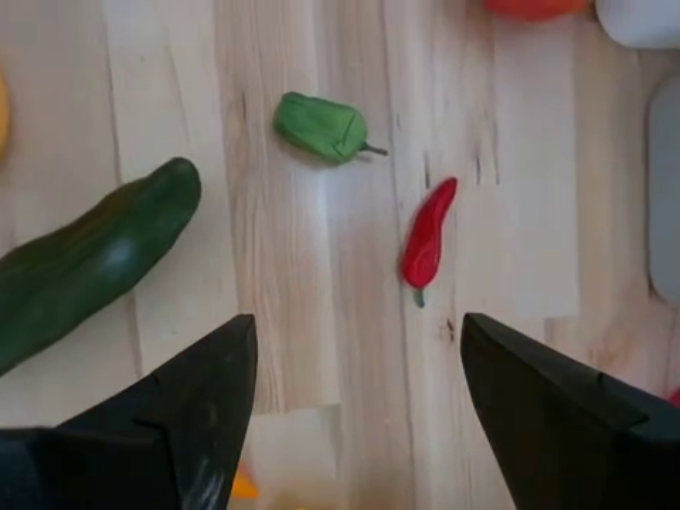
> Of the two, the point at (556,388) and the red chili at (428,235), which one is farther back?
the red chili at (428,235)
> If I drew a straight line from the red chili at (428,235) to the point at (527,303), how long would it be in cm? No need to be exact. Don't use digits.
seven centimetres
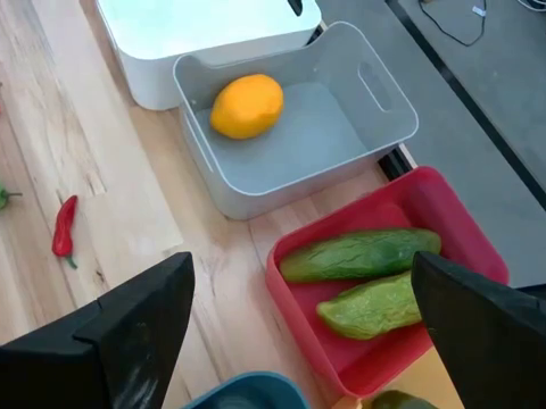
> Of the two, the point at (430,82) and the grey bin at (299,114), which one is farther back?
the point at (430,82)
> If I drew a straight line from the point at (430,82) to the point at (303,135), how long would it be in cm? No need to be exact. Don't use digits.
one hundred sixty-two centimetres
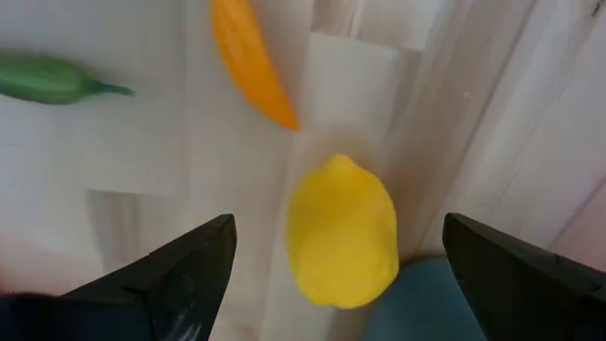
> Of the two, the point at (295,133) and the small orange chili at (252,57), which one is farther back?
the point at (295,133)
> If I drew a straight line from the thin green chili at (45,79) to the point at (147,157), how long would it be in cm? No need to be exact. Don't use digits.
four centimetres
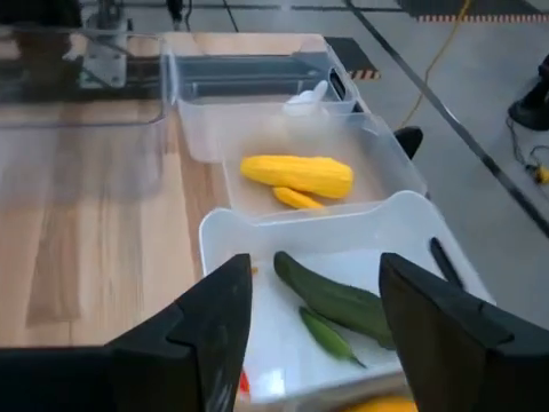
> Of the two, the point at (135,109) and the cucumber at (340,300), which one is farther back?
the point at (135,109)
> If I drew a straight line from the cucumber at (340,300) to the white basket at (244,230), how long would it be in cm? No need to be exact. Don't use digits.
ten centimetres
